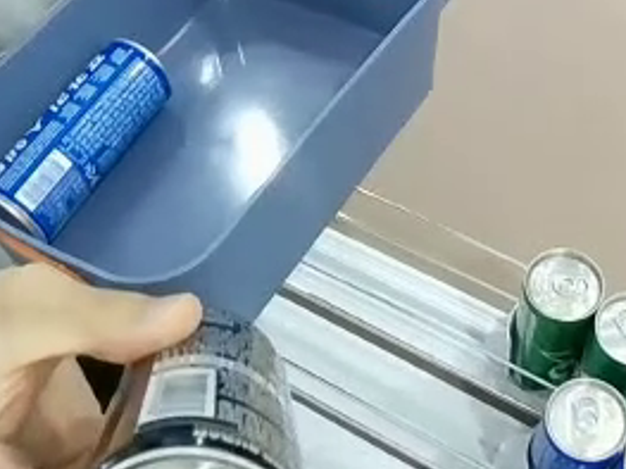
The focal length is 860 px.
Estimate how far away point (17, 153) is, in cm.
47.9
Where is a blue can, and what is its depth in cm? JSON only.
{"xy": [91, 122], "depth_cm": 48.7}
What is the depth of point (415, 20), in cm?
43.8
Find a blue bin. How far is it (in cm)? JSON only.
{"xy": [298, 63], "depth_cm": 54.3}
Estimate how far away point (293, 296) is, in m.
0.703
